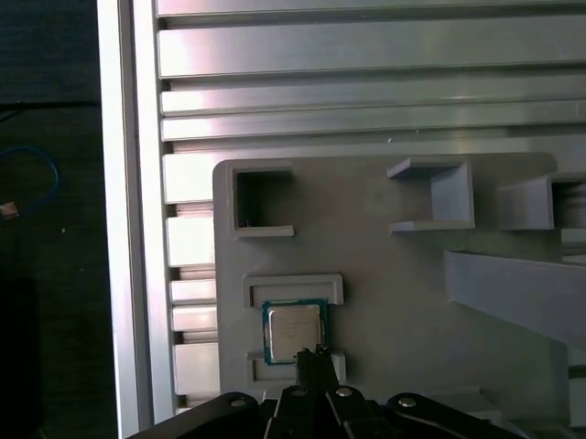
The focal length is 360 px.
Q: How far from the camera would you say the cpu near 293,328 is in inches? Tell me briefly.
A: The depth of the cpu near 293,328 is 8.2 inches.
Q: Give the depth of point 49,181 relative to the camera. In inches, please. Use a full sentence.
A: In this image, the depth of point 49,181 is roughly 42.9 inches.
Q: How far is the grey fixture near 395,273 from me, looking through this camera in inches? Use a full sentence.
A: Relative to the camera, the grey fixture near 395,273 sits at a depth of 8.8 inches.
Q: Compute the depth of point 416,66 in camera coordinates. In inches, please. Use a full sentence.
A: The distance between the camera and point 416,66 comes out to 9.2 inches.
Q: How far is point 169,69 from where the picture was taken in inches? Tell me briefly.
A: The distance between the lens and point 169,69 is 9.0 inches.
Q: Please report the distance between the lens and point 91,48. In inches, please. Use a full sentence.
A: From where the picture was taken, point 91,48 is about 42.9 inches away.
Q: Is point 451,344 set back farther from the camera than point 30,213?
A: no
